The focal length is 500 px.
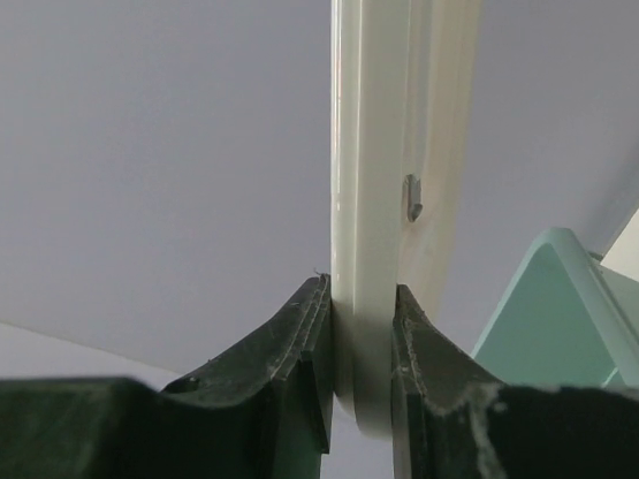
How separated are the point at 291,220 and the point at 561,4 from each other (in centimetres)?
35.9

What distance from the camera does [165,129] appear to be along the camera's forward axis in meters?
0.57

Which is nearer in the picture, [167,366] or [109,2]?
[109,2]

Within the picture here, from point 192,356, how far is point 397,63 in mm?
694

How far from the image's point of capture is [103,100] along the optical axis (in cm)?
56.2

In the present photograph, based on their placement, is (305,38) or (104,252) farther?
(104,252)

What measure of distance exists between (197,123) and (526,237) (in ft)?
1.28

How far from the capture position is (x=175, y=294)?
0.68 metres

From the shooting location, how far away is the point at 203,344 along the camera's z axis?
2.353 feet

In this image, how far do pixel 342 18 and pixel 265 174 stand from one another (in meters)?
0.48

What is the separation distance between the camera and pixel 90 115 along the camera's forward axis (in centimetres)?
57.4

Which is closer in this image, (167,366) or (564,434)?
(564,434)

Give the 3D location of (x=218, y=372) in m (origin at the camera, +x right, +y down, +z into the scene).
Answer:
(-0.016, 0.021, 0.081)

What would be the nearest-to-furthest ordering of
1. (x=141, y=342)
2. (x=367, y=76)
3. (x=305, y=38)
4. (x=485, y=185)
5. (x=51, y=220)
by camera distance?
(x=367, y=76), (x=305, y=38), (x=485, y=185), (x=51, y=220), (x=141, y=342)

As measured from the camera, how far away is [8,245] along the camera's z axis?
68.5cm

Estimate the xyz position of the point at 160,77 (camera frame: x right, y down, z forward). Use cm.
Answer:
(-16.3, -16.8, 53.8)

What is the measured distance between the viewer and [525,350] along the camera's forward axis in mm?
366

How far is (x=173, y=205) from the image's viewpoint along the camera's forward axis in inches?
24.14

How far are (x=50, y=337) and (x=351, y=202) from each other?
76.8 cm

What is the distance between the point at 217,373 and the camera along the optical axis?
0.08 m

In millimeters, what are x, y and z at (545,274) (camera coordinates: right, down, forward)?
(158, 25, 334)

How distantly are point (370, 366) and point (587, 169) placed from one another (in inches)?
20.07

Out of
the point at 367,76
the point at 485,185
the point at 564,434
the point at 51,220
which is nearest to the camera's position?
the point at 564,434
